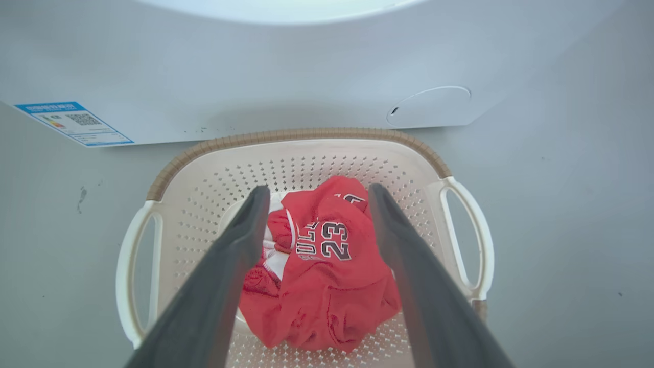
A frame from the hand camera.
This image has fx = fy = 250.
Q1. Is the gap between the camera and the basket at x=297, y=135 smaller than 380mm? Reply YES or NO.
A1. YES.

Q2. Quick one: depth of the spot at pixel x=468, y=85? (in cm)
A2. It's roughly 30.5cm from the lens.

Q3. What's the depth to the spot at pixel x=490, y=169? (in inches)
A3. About 17.8in from the camera.

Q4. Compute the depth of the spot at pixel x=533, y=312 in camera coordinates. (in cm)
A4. I'd estimate 37.8cm.

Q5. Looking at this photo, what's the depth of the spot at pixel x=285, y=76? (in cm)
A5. The depth is 26.7cm.

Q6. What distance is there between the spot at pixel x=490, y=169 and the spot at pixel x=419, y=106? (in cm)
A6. I get 22.3cm.

